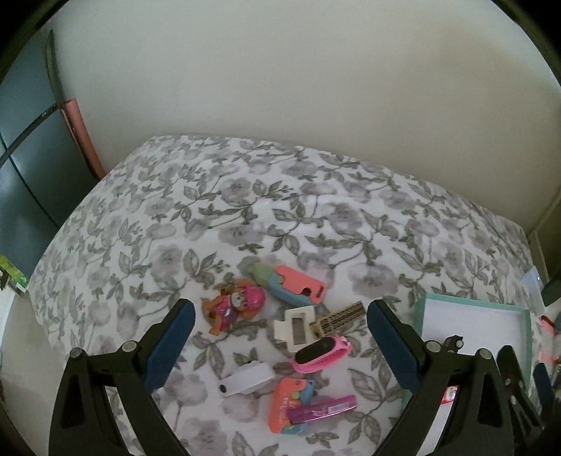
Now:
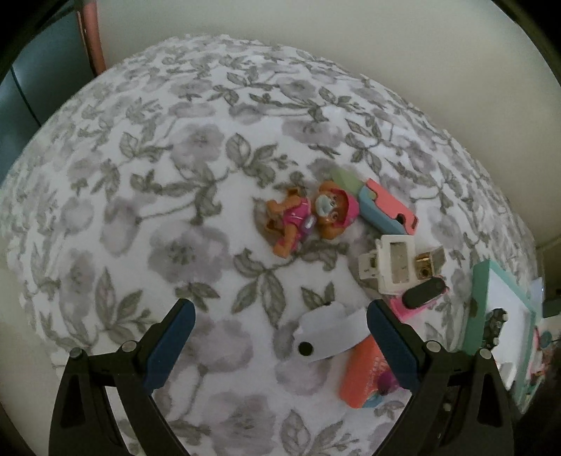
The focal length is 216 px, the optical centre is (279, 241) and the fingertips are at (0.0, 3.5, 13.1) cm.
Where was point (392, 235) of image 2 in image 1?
[294, 309]
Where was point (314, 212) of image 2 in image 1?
[231, 305]
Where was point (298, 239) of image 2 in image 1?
[225, 323]
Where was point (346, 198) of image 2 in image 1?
[250, 292]
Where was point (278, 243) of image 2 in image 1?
[213, 327]
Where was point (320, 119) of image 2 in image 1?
[250, 218]
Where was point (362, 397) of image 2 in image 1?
[279, 425]
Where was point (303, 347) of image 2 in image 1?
[221, 387]
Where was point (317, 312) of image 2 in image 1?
[241, 367]
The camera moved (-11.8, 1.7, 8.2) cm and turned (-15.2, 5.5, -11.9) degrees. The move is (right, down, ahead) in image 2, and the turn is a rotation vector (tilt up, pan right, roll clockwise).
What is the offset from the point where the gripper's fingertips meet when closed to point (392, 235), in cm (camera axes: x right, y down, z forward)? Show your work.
Match in image 1: (294, 309)
Lens distortion: too large to triangulate
Depth ≈ 17.3 cm
Right of the camera ≈ 10.0 cm
Down from the camera ≈ -0.5 cm
From the fingertips = (right, down, depth) − fingertips = (10.0, -0.5, 17.3) − (0.0, 3.5, 13.1) = (10.0, -4.0, 4.2) cm
Between the fingers? no
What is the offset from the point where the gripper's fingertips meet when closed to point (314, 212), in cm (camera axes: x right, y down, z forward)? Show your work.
Match in image 1: (231, 305)
Lens distortion: small
With the camera's turn undone = (231, 305) rotated by (15.2, -5.5, 11.9) degrees = (205, 234)
Parallax in x = 205 − 314 = -109 px
Pixels from centre = 205 − 279 = -74 px
Depth = (focal length × move right − pixels from centre × move ahead) / parallax = (216 × (-11.8) − (-74) × 8.2) / (-109) = (-2548.8 − (-606.8)) / (-109) = -1942 / (-109) = 17.8 cm
Right of the camera = (x − centre x) × depth / focal length = (314 − 279) × 17.8 / 216 = 2.9 cm
Down from the camera = (y − centre y) × depth / focal length = (212 − 241) × 17.8 / 216 = -2.4 cm
From the fingertips = (right, down, depth) − fingertips = (2.9, -2.4, 17.8) − (0.0, 3.5, 13.1) = (2.9, -5.9, 4.7) cm
Between the fingers? no
